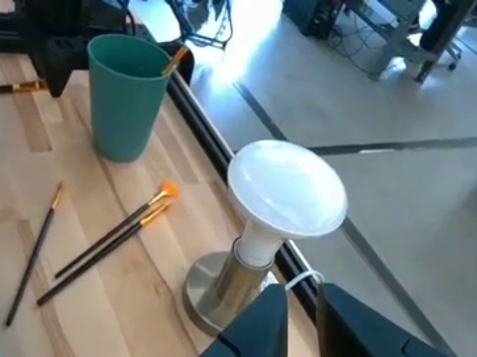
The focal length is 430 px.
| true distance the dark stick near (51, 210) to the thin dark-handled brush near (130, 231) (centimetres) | 7.9 |
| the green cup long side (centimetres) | 13.7 |
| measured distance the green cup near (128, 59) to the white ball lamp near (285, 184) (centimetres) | 28.5 |
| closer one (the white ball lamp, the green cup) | white ball lamp |
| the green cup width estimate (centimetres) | 7.4 |
